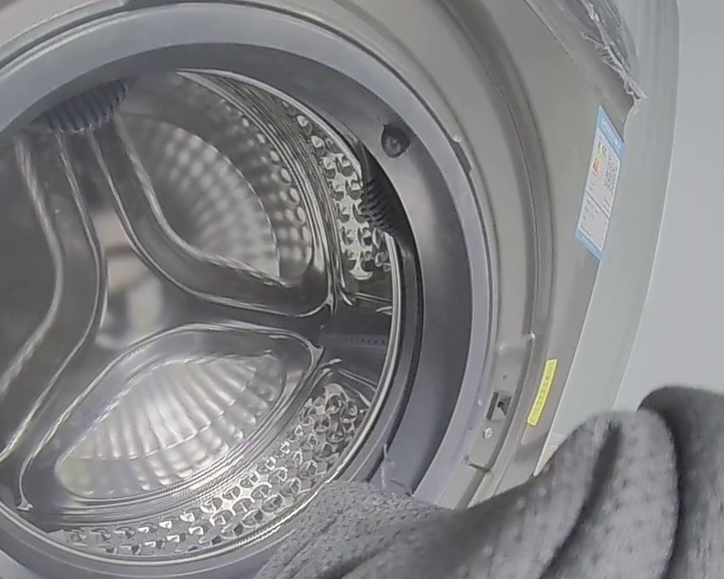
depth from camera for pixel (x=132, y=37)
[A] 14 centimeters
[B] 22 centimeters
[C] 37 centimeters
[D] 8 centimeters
[A] 14 centimeters
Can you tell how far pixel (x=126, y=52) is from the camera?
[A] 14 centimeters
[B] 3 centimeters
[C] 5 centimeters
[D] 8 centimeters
[A] 14 centimeters
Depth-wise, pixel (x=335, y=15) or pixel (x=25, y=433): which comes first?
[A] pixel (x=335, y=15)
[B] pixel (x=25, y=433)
[A] pixel (x=335, y=15)
